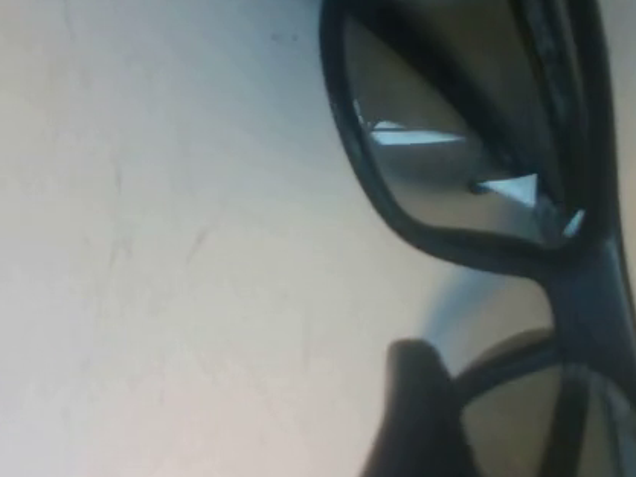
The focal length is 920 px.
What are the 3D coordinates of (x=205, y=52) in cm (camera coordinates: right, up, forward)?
(-2.0, 3.3, 16.4)

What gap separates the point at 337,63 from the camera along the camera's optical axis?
0.544ft

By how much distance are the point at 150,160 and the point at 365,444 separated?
0.071 m

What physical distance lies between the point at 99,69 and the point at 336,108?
4.3cm

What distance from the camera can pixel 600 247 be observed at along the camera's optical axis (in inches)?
6.89

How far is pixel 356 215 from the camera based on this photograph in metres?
0.175

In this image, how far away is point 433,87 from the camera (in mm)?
166

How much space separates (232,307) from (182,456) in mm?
33

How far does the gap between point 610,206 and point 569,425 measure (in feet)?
0.140

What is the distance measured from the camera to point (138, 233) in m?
0.170

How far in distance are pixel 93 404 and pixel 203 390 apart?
21 mm

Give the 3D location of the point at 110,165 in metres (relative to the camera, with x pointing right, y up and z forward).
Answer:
(-0.038, 0.013, 0.166)

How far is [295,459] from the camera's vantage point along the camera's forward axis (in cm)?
18.6

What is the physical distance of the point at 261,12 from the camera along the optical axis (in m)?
0.164

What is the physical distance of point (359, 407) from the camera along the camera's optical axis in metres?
0.185

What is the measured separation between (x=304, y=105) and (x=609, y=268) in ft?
0.213

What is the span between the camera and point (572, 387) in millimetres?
179

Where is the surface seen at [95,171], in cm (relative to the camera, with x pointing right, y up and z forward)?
(-4.0, 1.2, 16.6)
